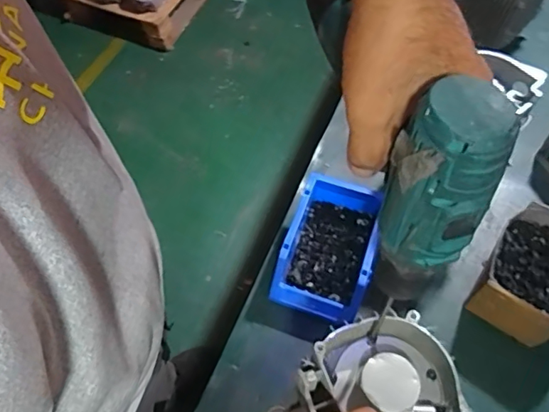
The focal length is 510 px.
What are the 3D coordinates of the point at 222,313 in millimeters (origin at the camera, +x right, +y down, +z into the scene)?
(-149, 298, 1432)

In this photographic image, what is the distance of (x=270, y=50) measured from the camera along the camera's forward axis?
198.1cm

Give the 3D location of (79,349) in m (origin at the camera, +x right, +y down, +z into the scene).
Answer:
(-0.114, 0.083, 0.291)

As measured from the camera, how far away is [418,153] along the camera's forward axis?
10.04 inches

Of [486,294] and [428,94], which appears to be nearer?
[428,94]

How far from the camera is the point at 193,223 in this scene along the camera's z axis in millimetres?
1576

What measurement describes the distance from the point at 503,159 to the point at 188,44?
192.5cm

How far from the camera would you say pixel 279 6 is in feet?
6.923

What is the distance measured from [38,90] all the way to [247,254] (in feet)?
4.391

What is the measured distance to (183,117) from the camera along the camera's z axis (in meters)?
1.805

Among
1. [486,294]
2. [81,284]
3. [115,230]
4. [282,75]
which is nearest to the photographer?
[81,284]

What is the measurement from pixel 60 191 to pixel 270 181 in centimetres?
142.9

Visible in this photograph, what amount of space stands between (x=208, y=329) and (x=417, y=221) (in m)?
1.183

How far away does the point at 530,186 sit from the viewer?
823 millimetres

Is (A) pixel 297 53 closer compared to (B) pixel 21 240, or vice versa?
(B) pixel 21 240

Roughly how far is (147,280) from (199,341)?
1.048m

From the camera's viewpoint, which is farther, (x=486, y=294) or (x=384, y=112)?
(x=486, y=294)

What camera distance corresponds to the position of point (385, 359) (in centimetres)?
48.4

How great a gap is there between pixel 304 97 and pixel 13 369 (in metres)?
1.743

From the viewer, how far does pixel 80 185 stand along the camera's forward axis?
0.911ft

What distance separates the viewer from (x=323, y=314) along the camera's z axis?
0.675 metres

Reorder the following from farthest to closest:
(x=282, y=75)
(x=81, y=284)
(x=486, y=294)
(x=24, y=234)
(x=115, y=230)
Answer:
1. (x=282, y=75)
2. (x=486, y=294)
3. (x=115, y=230)
4. (x=81, y=284)
5. (x=24, y=234)

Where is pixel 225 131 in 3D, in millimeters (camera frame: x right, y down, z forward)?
(-175, -262, 1776)
